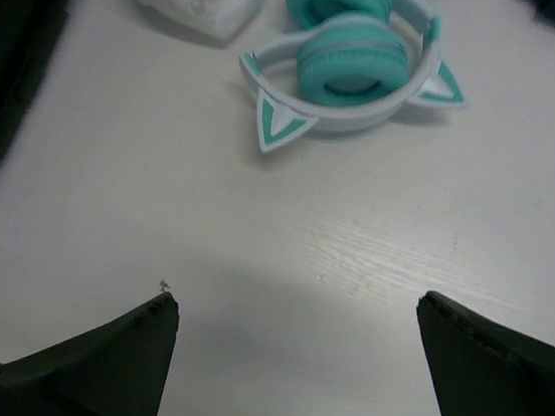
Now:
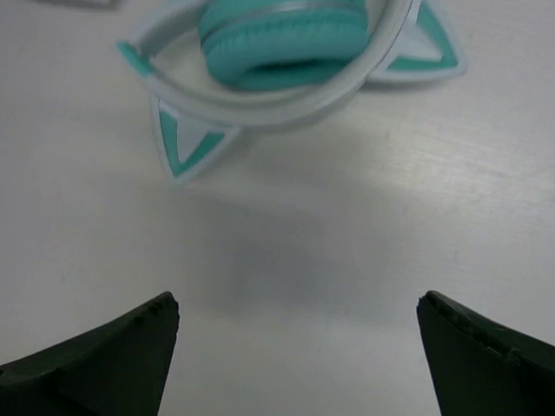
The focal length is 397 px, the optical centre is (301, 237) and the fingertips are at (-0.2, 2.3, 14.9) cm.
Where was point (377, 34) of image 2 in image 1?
[414, 76]
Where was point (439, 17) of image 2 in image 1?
[452, 72]
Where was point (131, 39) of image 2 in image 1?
[253, 52]
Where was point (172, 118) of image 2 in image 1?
[271, 105]
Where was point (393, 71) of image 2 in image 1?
[422, 99]
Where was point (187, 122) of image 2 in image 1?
[281, 109]
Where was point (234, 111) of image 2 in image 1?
[316, 107]
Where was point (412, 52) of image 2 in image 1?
[434, 90]
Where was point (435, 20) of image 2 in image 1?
[450, 74]
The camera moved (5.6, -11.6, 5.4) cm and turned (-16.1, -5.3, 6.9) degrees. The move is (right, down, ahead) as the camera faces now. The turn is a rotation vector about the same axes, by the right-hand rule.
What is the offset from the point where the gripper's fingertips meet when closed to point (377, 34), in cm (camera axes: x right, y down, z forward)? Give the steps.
In image 1: (414, 76)
Lens distortion: small
With the camera's turn undone = (414, 76) rotated by (16.1, 5.3, -6.9) degrees = (448, -103)
Disparity in y = -103 - 34 = -137 px
Pixels from centre = -103 - 237 = -340 px
Depth = (focal length * move down - pixels from centre * move ahead) / disparity = (397 * (-11.6) - (-340) * 5.4) / (-137) = (-4605.2 - (-1836)) / (-137) = -2769.2 / (-137) = 20.2 cm
Right of the camera ~ 3.9 cm
Down from the camera ~ -10.5 cm
From the fingertips = (right, down, depth) - fingertips = (3.9, -10.5, 20.2) - (-0.2, 2.3, 14.9) = (4.1, -12.8, 5.3) cm
Between the fingers? no
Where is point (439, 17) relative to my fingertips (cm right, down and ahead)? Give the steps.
In image 1: (452, 72)
Lens distortion: small
With the camera's turn undone = (452, 72) rotated by (16.1, 5.3, -6.9) degrees = (497, -118)
Disparity in y = -118 - 17 = -135 px
Pixels from centre = -118 - 237 = -355 px
Depth = (focal length * move down - pixels from centre * move ahead) / disparity = (397 * (-11.6) - (-355) * 5.4) / (-135) = (-4605.2 - (-1917)) / (-135) = -2688.2 / (-135) = 19.9 cm
Right of the camera ~ 7.0 cm
Down from the camera ~ -11.2 cm
From the fingertips = (right, down, depth) - fingertips = (7.0, -11.2, 19.9) - (-0.2, 2.3, 14.9) = (7.2, -13.5, 5.0) cm
Between the fingers? no
